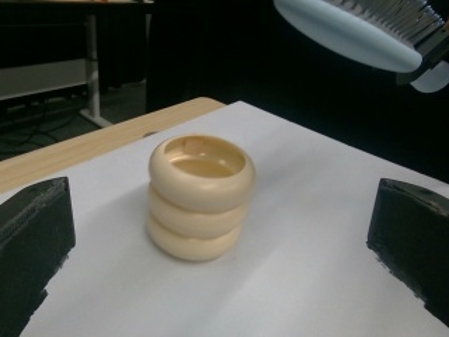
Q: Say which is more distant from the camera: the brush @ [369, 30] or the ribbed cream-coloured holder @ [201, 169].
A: It would be the ribbed cream-coloured holder.
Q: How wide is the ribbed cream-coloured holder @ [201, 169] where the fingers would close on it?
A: Maybe 9.3 cm.
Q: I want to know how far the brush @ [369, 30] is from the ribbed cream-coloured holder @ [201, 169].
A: ~20.2 cm
